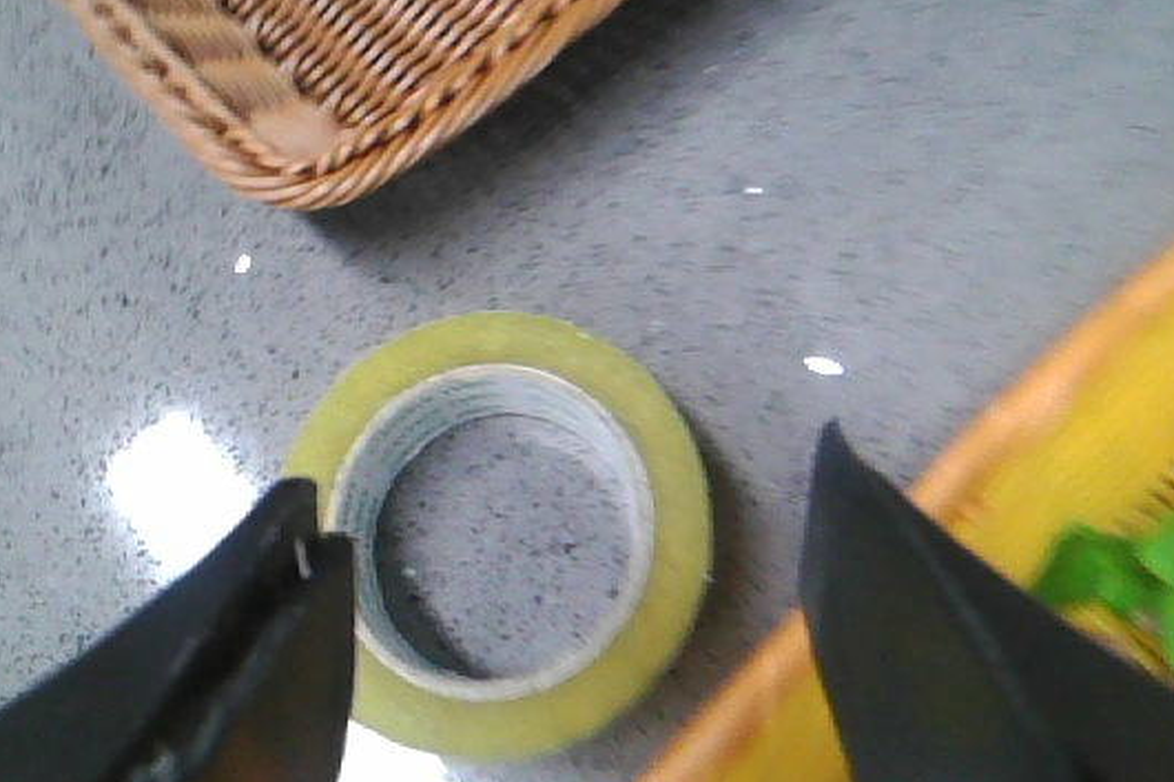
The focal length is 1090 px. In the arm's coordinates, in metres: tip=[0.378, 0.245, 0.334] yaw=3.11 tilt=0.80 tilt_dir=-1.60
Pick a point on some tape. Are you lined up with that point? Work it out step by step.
Tape: at (472, 366)
Going straight down, the gripper lands at: (581, 673)
Error right in the picture ~ -0.026 m
Error up in the picture ~ 0.075 m
Picture right, in the arm's axes = (cos(yaw), sin(yaw)) = (cos(3.11), sin(3.11)) = (-1.000, 0.032)
Picture up, in the arm's axes = (-sin(yaw), cos(yaw)) = (-0.032, -1.000)
Move = error right * picture right + error up * picture up = -0.026 * (-1.000, 0.032) + 0.075 * (-0.032, -1.000) = (0.024, -0.076) m
Target = tip + move = (0.378, 0.245) + (0.024, -0.076) = (0.402, 0.169) m
Length of the move = sqrt(0.024**2 + (-0.076)**2) = 0.080 m
Lined up (within 0.02 m)? 0.080 >= 0.02, so no
